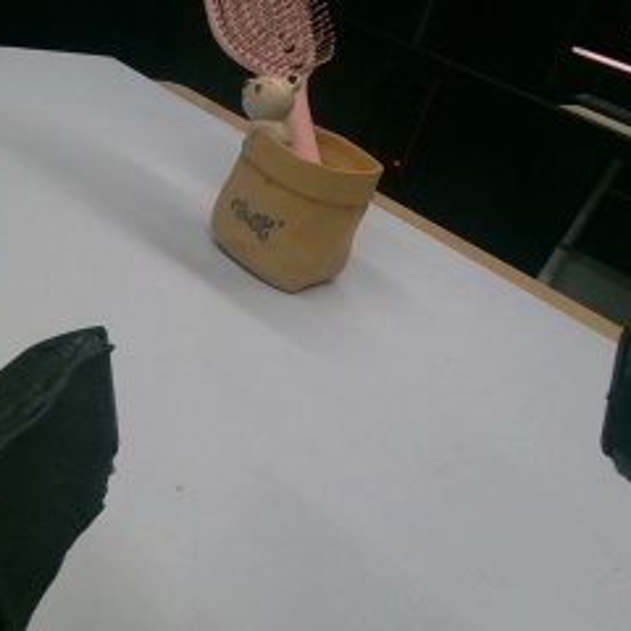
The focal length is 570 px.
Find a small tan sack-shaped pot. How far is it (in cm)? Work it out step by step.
Location: (290, 203)
Edges: (228, 179), (355, 230)
Apparent span = √((355 - 228)² + (230 - 179)²) = 137 px
Actual span ≈ 7.7 cm
Depth = focal length · actual span / apparent span = 570 · 7.7 / 137 = 32.0 cm
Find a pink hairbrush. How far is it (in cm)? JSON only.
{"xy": [272, 32], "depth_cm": 32.2}
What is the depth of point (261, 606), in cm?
16.8
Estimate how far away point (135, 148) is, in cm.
43.8
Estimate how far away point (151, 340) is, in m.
0.253
